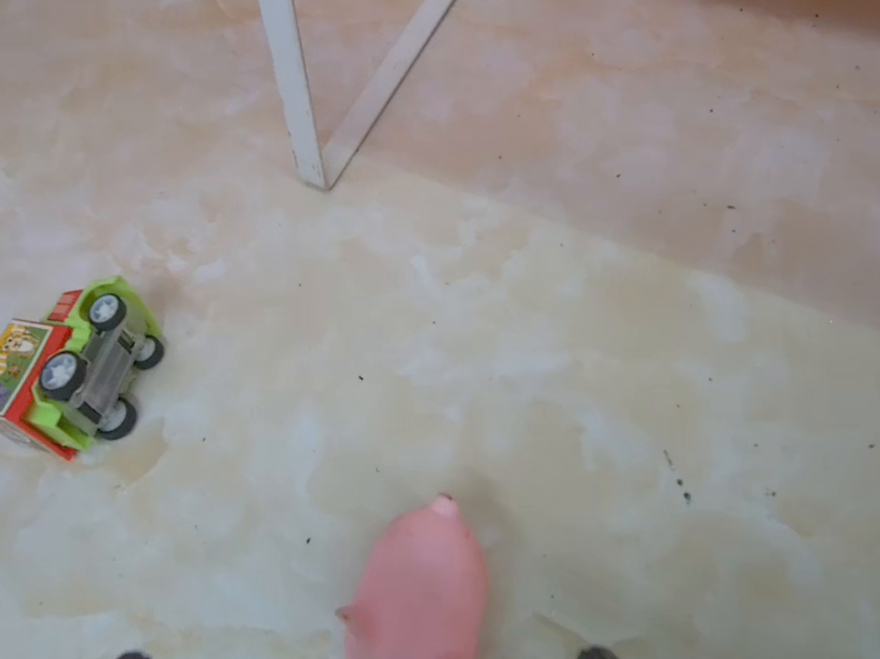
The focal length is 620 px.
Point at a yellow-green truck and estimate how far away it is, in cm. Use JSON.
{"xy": [77, 376], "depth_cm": 17.6}
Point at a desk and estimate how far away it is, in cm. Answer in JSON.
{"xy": [716, 376], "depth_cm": 18.8}
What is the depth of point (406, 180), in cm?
23.7
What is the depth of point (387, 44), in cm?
27.5
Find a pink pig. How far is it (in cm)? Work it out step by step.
Position in the image: (410, 614)
Edges: (359, 582), (479, 645)
Apparent size = sqrt((479 - 359)**2 + (645 - 582)**2) = 136 px
Actual size ~ 3.1 cm
Distance from the camera = focal length * actual size / apparent size = 620 * 3.1 / 136 = 14.1 cm
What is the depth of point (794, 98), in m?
0.236
